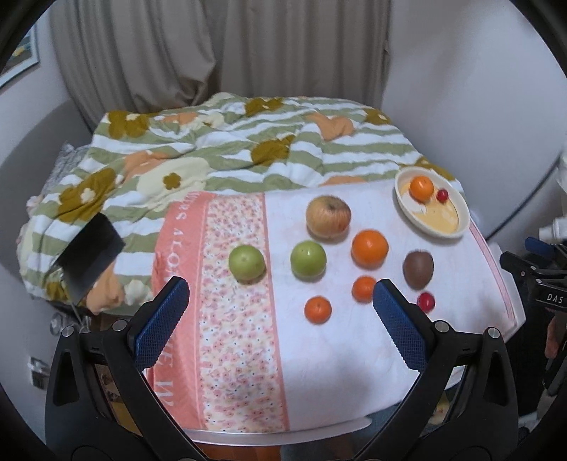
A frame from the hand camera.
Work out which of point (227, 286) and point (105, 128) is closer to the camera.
Point (227, 286)
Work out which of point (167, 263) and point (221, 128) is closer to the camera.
Point (167, 263)
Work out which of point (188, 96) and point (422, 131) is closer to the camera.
Point (422, 131)
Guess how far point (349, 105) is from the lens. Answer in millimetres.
~1166 millimetres
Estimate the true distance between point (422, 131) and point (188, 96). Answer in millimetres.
~1409 millimetres
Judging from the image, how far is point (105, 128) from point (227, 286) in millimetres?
~1047 millimetres
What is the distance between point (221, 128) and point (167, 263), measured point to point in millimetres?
~837 millimetres
